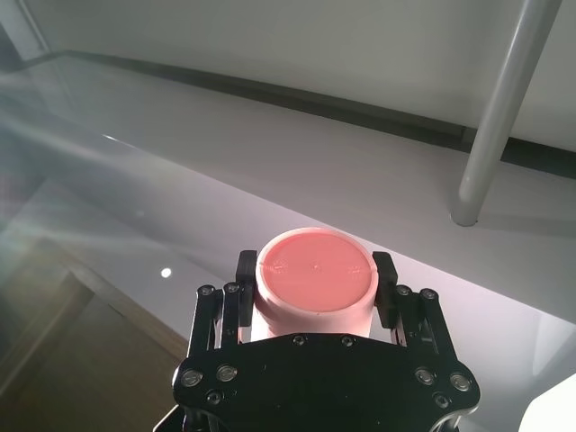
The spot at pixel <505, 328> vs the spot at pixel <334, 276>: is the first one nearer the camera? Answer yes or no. no
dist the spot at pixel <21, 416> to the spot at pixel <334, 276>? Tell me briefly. Roughly 149 cm in a straight line.
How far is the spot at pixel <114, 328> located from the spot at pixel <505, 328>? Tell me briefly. Roughly 125 cm.
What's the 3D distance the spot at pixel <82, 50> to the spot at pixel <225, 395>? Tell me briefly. Around 194 cm, point to point.
